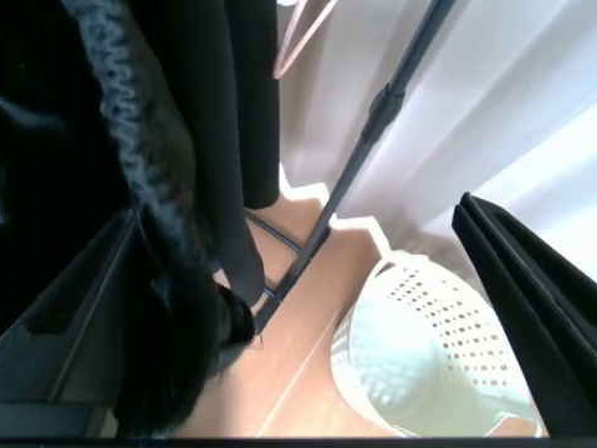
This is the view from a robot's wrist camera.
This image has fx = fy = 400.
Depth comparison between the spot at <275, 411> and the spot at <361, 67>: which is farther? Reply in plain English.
Comparing how far the spot at <275, 411> and the spot at <361, 67> are from the camera, the farther is the spot at <275, 411>.

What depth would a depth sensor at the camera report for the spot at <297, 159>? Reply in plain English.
The spot at <297, 159> lies at roughly 120.0 centimeters from the camera.

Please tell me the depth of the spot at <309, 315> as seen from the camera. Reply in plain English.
The spot at <309, 315> lies at roughly 125.5 centimeters from the camera.

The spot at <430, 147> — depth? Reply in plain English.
Measured from the camera, the spot at <430, 147> is 96.9 centimeters away.

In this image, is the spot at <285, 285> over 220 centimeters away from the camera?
no

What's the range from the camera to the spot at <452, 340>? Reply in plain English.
From the lens, the spot at <452, 340> is about 117.6 centimeters away.

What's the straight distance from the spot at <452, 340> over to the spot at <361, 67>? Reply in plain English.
Between the spot at <452, 340> and the spot at <361, 67>, the distance is 79.2 centimeters.

